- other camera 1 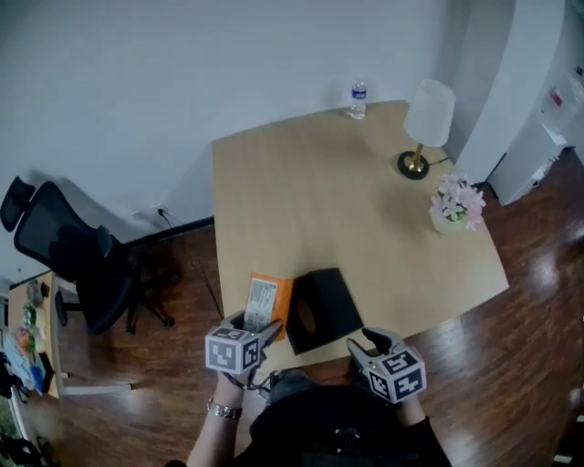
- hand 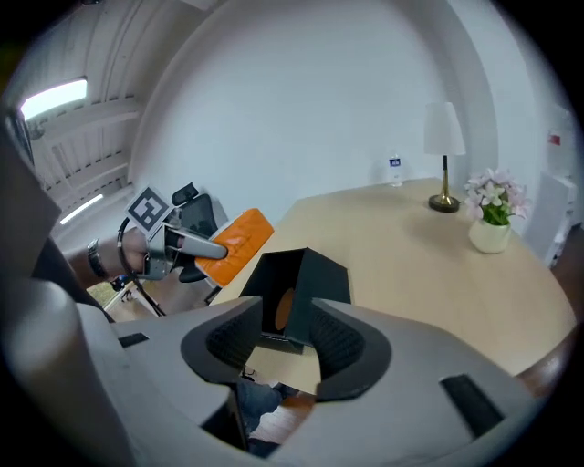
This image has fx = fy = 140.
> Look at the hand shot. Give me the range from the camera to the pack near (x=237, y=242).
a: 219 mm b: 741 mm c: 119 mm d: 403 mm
a
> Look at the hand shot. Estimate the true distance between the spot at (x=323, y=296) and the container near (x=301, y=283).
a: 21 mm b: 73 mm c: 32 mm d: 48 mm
d
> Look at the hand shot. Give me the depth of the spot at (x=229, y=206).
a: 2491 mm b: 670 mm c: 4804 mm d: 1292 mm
d
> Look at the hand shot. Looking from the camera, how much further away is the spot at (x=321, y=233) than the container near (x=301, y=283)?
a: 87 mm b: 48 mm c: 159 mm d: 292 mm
d
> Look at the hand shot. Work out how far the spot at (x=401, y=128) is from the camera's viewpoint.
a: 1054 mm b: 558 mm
b
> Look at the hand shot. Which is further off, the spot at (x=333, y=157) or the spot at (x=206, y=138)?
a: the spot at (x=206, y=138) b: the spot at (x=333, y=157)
a
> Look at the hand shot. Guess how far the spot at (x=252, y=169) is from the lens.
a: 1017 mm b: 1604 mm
a
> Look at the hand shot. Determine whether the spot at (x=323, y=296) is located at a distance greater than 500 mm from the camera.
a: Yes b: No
b
